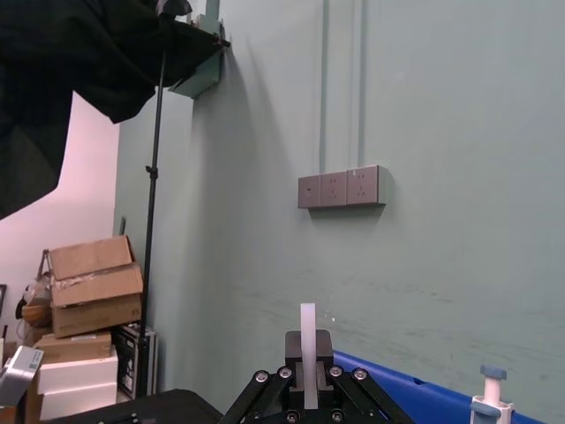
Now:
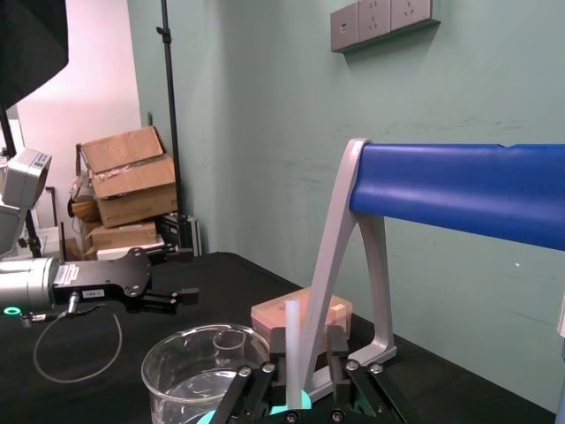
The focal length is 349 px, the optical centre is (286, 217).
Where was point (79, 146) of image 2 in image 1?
[46, 251]
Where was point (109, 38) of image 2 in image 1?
[97, 148]
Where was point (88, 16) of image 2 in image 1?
[81, 128]
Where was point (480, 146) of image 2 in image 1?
[401, 376]
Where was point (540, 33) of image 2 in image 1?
[458, 231]
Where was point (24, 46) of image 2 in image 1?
[19, 171]
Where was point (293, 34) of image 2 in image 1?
[266, 184]
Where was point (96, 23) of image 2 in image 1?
[87, 135]
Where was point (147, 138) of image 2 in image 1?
[118, 247]
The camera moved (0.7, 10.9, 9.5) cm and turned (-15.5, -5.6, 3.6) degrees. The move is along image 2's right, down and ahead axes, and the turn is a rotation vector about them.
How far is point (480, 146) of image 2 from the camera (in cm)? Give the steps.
Same point in image 1: (401, 376)
Lens distortion: small
Without the rotation = (401, 376) rotated by (15.5, 5.6, -3.6) degrees = (436, 268)
Parallax in y = 268 − 146 = 122 px
Pixels from centre = 268 − 217 = 51 px
Depth = (focal length × move down − pixels from centre × move ahead) ÷ parallax = (349 × 10.9 − 51 × 9.5) ÷ 122 = (3804.1 − 484.5) ÷ 122 = 3319.6 ÷ 122 = 27.2 cm
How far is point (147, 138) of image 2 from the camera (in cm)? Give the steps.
Same point in image 1: (118, 247)
Lens distortion: small
Without the rotation = (118, 247) rotated by (15.5, 5.6, -3.6) degrees = (156, 162)
Parallax in y = 162 − 138 = 24 px
Pixels from centre = 162 − 217 = -55 px
Depth = (focal length × move down − pixels from centre × move ahead) ÷ parallax = (349 × 10.9 − (-55) × 9.5) ÷ 24 = (3804.1 − (-522.5)) ÷ 24 = 4326.6 ÷ 24 = 180.3 cm
